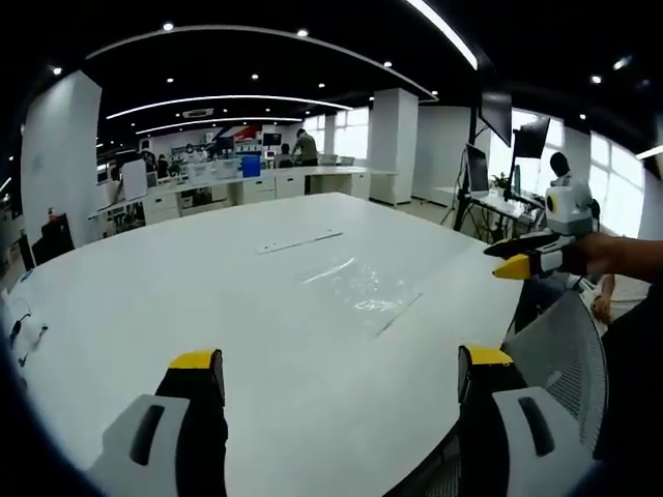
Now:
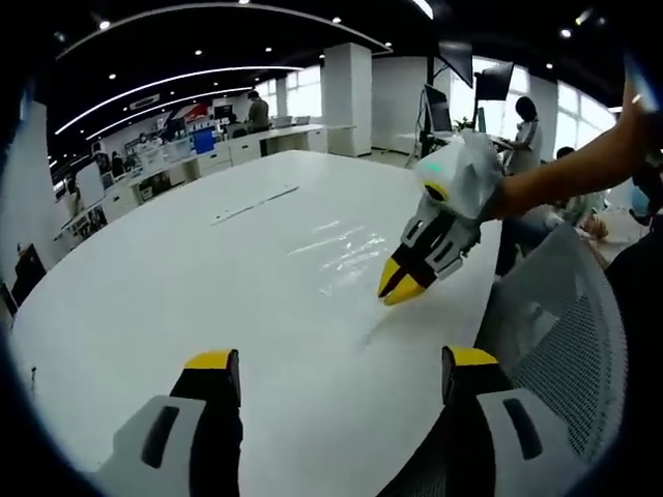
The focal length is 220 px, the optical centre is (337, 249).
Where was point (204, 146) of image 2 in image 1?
[251, 171]
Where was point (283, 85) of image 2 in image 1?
[332, 122]
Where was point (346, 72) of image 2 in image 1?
[393, 118]
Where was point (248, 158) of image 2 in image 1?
[292, 193]
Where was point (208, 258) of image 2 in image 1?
[255, 284]
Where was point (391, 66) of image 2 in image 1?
[435, 115]
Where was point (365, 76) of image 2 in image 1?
[410, 123]
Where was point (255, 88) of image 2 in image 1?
[305, 121]
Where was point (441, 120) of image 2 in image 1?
[479, 178]
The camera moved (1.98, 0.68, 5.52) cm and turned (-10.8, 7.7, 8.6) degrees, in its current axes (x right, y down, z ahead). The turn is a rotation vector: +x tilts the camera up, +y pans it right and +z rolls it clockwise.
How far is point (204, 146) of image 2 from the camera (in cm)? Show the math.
Same point in image 1: (251, 171)
Lens distortion: too large to triangulate
Depth by eye ≈ 188.7 cm
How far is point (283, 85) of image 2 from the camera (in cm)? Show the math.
Same point in image 1: (332, 122)
Lens distortion: too large to triangulate
Depth by eye ≈ 489.6 cm
